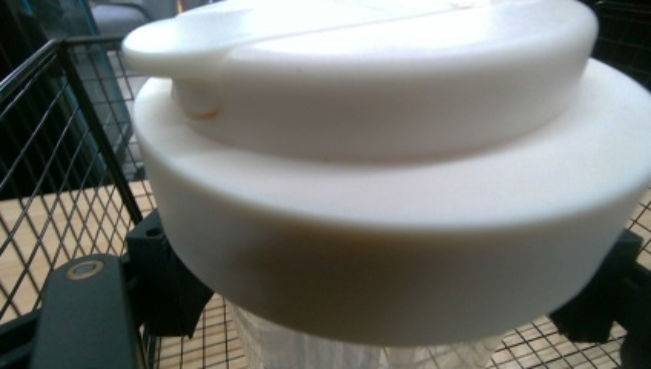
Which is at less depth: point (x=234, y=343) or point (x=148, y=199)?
point (x=234, y=343)

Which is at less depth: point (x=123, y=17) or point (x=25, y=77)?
point (x=25, y=77)

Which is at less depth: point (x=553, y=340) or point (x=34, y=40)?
point (x=553, y=340)

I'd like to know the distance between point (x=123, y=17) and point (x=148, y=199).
274.9cm

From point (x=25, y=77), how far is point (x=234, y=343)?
17.5cm

